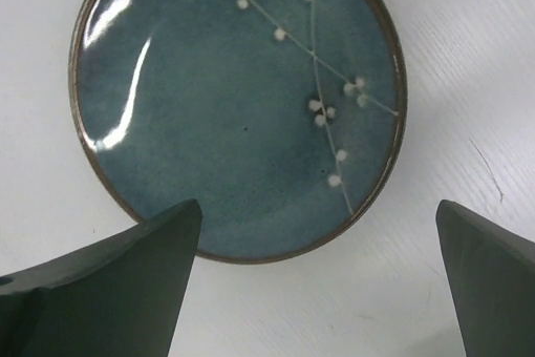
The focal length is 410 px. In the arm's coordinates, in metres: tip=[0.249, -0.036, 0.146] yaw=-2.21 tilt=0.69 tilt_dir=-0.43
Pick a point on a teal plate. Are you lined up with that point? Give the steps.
Teal plate: at (239, 81)
Spot straight below the gripper: (348, 153)
Offset right in the image ≈ -0.072 m
Offset up in the image ≈ 0.045 m
Image right, in the arm's axes = (cos(yaw), sin(yaw)) = (cos(-2.21), sin(-2.21)) = (-0.597, -0.803)
Image up, in the arm's axes = (-sin(yaw), cos(yaw)) = (0.803, -0.597)
Move = offset right × image right + offset up × image up = -0.072 × (-0.597, -0.803) + 0.045 × (0.803, -0.597) = (0.079, 0.031) m
Goal = tip + move = (0.249, -0.036) + (0.079, 0.031) = (0.328, -0.005) m
Length of the move = √(0.079² + 0.031²) = 0.085 m
Lined up (within 0.02 m)? 0.085 ≥ 0.02, so no
